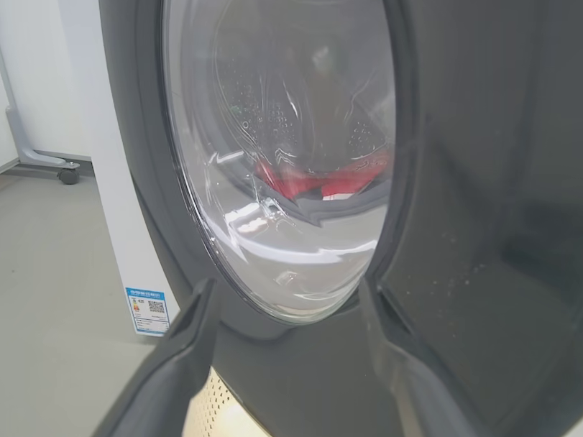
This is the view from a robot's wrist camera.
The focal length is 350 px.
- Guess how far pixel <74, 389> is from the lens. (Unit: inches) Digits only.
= 17.4
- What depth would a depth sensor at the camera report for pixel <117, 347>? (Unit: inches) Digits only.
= 20.0
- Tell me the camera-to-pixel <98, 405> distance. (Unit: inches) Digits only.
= 17.0
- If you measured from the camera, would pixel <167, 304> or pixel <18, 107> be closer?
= pixel <167, 304>
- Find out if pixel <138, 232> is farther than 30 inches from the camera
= no
